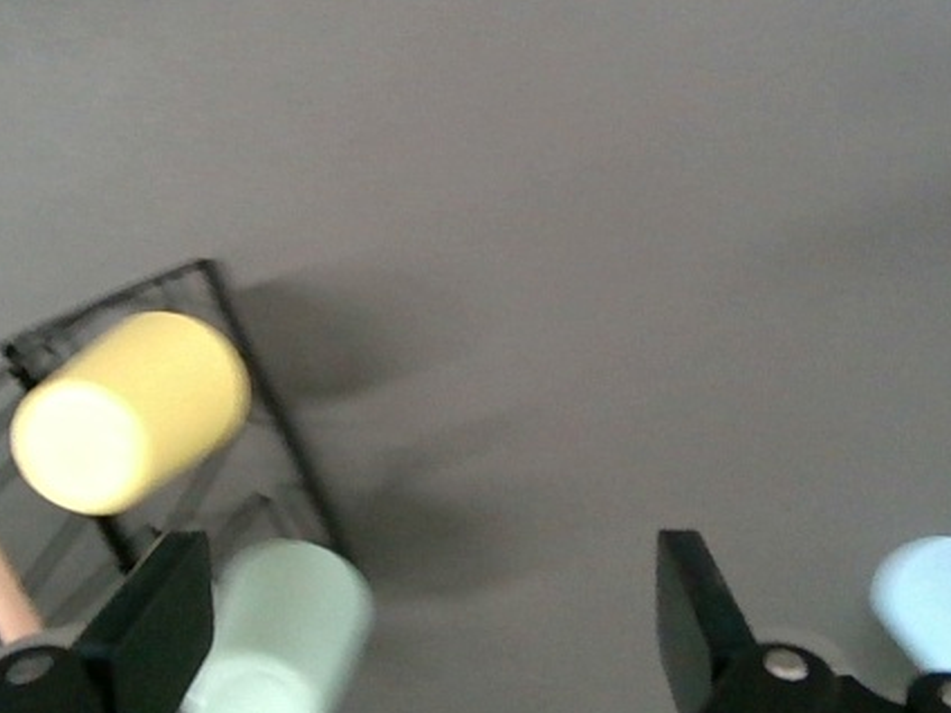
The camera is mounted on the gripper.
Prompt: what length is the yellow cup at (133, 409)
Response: 11.7 cm

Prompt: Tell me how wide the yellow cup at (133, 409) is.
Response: 6.9 cm

